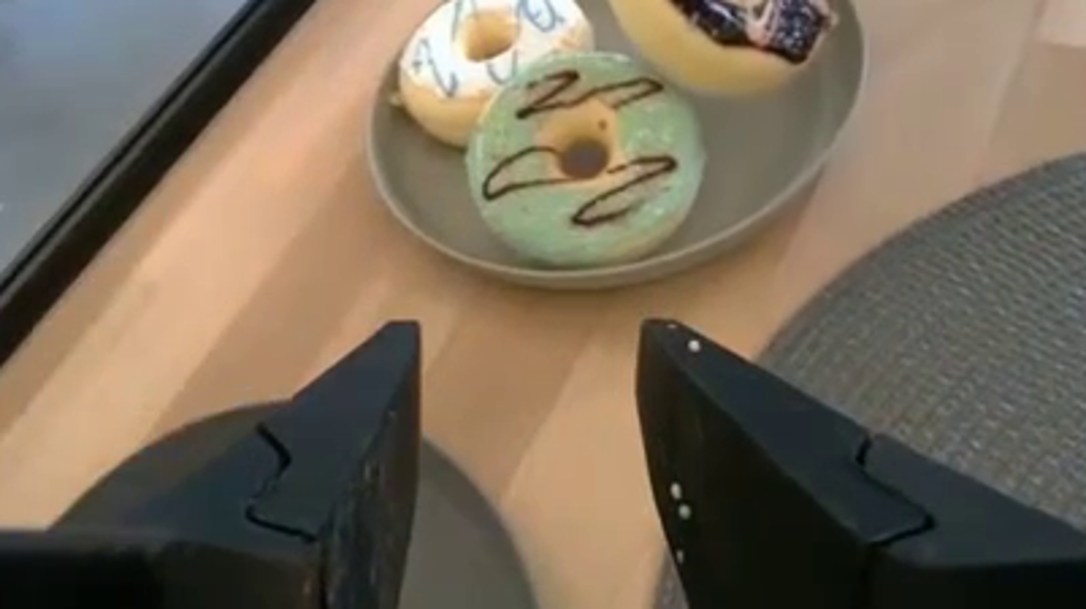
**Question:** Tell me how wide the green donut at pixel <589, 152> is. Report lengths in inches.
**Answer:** approximately 3.1 in

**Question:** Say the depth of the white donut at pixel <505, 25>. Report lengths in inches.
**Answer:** approximately 14.7 in

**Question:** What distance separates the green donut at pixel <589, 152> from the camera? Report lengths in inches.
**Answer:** approximately 12.4 in

